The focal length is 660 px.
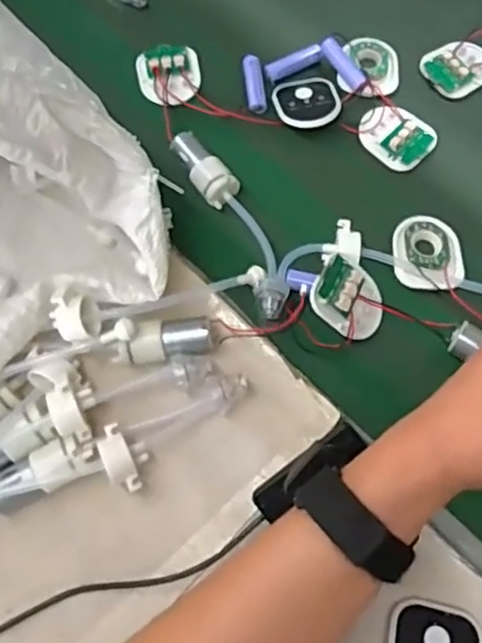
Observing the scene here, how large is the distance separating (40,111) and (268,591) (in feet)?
0.860

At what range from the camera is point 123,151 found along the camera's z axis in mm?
392

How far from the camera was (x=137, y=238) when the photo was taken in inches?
16.08

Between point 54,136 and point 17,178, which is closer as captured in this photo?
point 54,136

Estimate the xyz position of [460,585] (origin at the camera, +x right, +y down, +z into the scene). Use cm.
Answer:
(12.8, 15.2, 39.1)

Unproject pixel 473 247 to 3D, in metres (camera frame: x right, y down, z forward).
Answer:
(0.179, -0.057, 0.496)

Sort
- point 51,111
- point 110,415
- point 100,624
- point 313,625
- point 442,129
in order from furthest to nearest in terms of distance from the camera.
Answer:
1. point 442,129
2. point 110,415
3. point 100,624
4. point 51,111
5. point 313,625

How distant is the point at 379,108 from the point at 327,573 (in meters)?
0.354

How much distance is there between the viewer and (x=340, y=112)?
508mm

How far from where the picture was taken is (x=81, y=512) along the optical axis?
1.384ft

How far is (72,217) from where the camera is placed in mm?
497

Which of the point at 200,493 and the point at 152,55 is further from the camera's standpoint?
the point at 152,55

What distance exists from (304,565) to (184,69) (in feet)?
1.302

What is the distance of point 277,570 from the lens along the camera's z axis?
0.315 metres

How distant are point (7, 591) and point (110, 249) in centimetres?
21.5

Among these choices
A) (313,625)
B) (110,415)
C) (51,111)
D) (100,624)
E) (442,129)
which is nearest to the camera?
(313,625)

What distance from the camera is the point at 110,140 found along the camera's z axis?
15.16 inches

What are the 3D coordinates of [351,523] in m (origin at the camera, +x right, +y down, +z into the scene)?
(0.051, 0.092, 0.310)

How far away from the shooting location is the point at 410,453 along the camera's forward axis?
0.312 meters

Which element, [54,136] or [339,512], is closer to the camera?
[339,512]

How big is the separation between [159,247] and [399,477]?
0.656 ft

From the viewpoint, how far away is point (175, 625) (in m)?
0.320

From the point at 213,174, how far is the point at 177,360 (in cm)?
14.2
